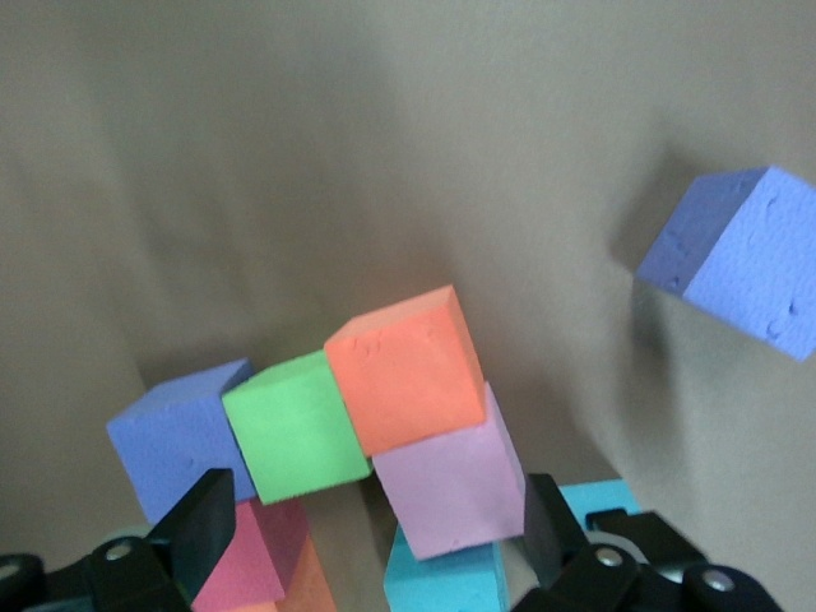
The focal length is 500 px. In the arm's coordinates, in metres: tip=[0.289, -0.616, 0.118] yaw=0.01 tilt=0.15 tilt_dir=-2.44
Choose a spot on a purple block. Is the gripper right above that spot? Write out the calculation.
Purple block: at (454, 485)
Going straight down, the gripper lands at: (406, 417)
Error right in the image: about 0.022 m
Error up in the image: about -0.034 m
Image right, in the arm's axes = (cos(yaw), sin(yaw)) = (cos(0.01), sin(0.01)) = (1.000, 0.010)
Image up, in the arm's axes = (-sin(yaw), cos(yaw)) = (-0.010, 1.000)
Move = error right * image right + error up * image up = 0.022 * (1.000, 0.010) + (-0.034) * (-0.010, 1.000) = (0.022, -0.034) m
Goal = tip + move = (0.289, -0.616) + (0.022, -0.034) = (0.311, -0.650) m
Length of the move = sqrt(0.022^2 + (-0.034)^2) = 0.040 m
Lined up (within 0.02 m)? 0.040 >= 0.02, so no
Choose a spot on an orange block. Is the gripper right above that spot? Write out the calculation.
Orange block: at (403, 360)
Going straight down, the gripper lands at: (406, 417)
Error right in the image: about -0.001 m
Error up in the image: about 0.028 m
Image right, in the arm's axes = (cos(yaw), sin(yaw)) = (cos(0.01), sin(0.01)) = (1.000, 0.010)
Image up, in the arm's axes = (-sin(yaw), cos(yaw)) = (-0.010, 1.000)
Move = error right * image right + error up * image up = -0.001 * (1.000, 0.010) + 0.028 * (-0.010, 1.000) = (-0.001, 0.028) m
Goal = tip + move = (0.289, -0.616) + (-0.001, 0.028) = (0.288, -0.588) m
Length of the move = sqrt((-0.001)^2 + 0.028^2) = 0.028 m
Lined up (within 0.02 m)? 0.028 >= 0.02, so no
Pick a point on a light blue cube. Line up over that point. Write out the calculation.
Light blue cube: at (735, 249)
Going straight down, the gripper lands at: (406, 417)
Error right in the image: about 0.137 m
Error up in the image: about 0.077 m
Image right, in the arm's axes = (cos(yaw), sin(yaw)) = (cos(0.01), sin(0.01)) = (1.000, 0.010)
Image up, in the arm's axes = (-sin(yaw), cos(yaw)) = (-0.010, 1.000)
Move = error right * image right + error up * image up = 0.137 * (1.000, 0.010) + 0.077 * (-0.010, 1.000) = (0.136, 0.078) m
Goal = tip + move = (0.289, -0.616) + (0.136, 0.078) = (0.425, -0.538) m
Length of the move = sqrt(0.136^2 + 0.078^2) = 0.157 m
Lined up before moving (within 0.02 m)? 0.157 >= 0.02, so no
